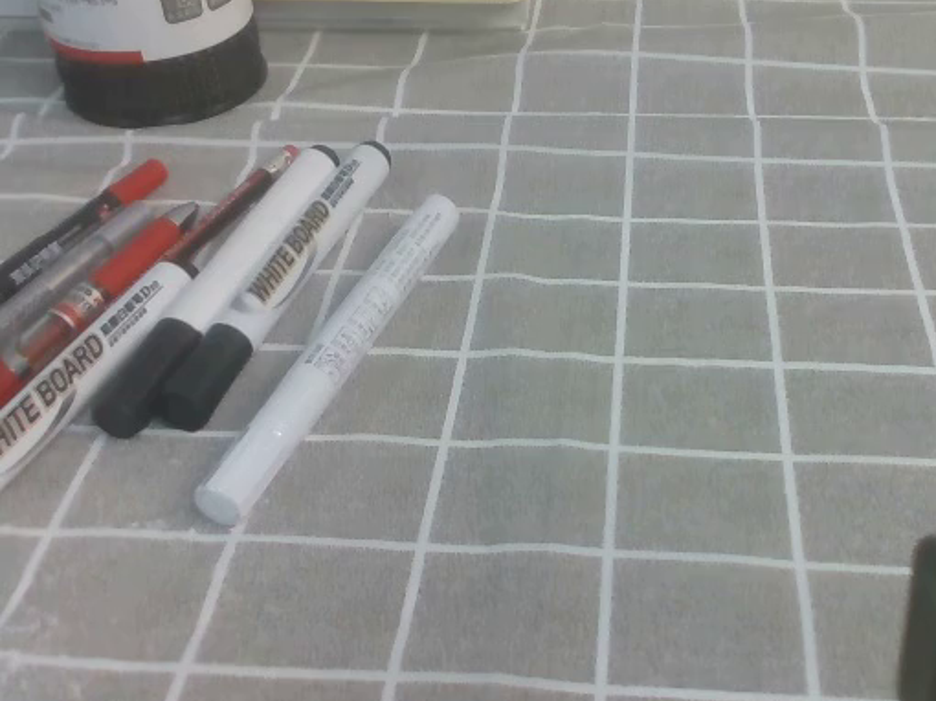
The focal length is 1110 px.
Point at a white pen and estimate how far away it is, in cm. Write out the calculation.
Location: (316, 378)
Opposite edges: (311, 345), (350, 375)
Size in pixels = sqrt((350 - 311)^2 + (375 - 345)^2) = 49 px
Real size: about 1.5 cm
Depth = focal length * real size / size in pixels = 1110 * 1.5 / 49 = 34.0 cm
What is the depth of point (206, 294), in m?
0.346
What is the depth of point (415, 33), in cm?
51.2
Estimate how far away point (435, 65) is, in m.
0.487
